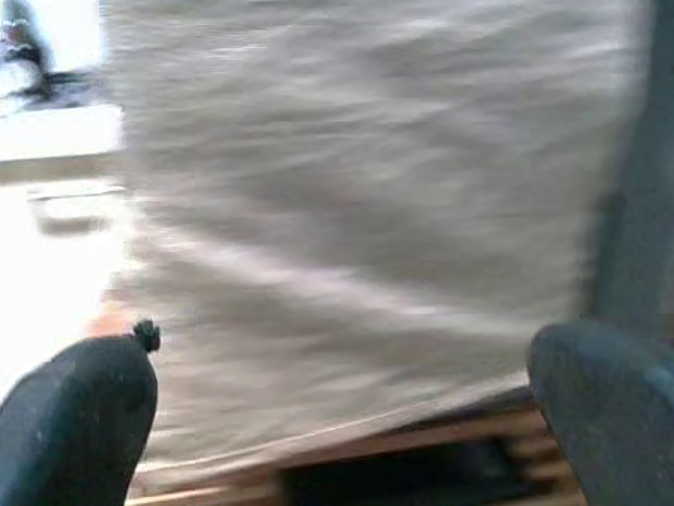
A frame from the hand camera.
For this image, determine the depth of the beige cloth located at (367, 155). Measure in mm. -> 342 millimetres
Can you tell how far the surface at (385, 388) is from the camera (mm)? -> 399 millimetres
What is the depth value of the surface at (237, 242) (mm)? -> 336 millimetres
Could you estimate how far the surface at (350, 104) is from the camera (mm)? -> 329 millimetres
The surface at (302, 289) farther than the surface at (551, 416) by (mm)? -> 259 millimetres
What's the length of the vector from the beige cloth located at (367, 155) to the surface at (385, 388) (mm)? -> 155 millimetres
